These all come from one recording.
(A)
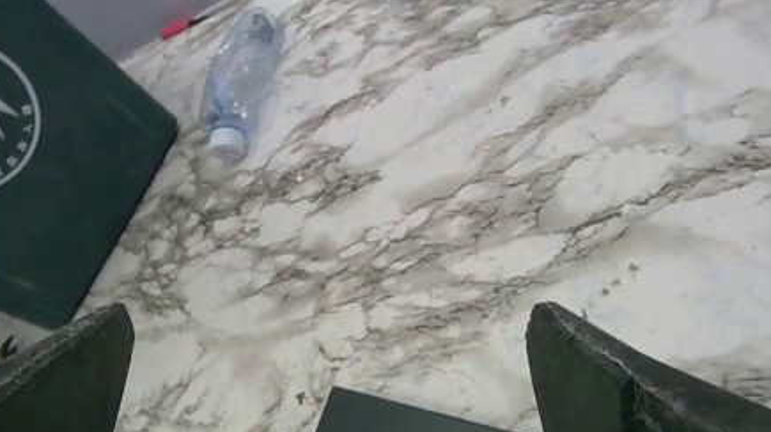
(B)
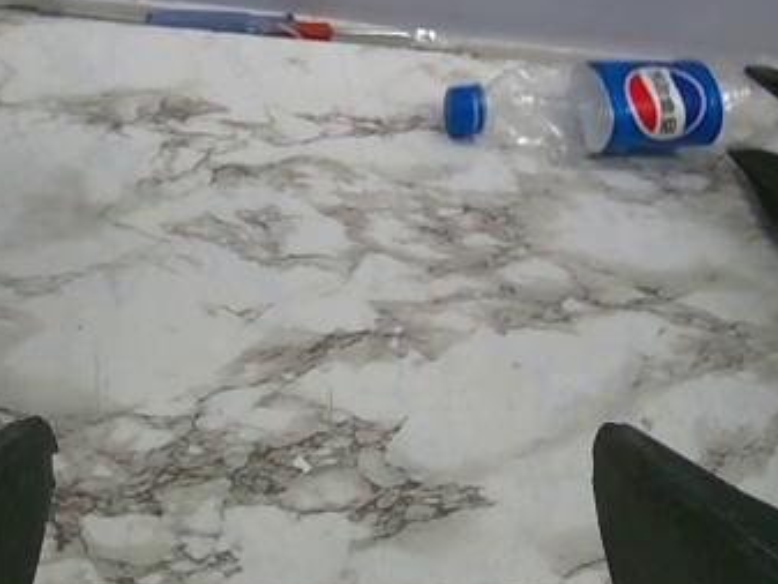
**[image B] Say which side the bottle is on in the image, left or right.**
right

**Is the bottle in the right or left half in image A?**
left

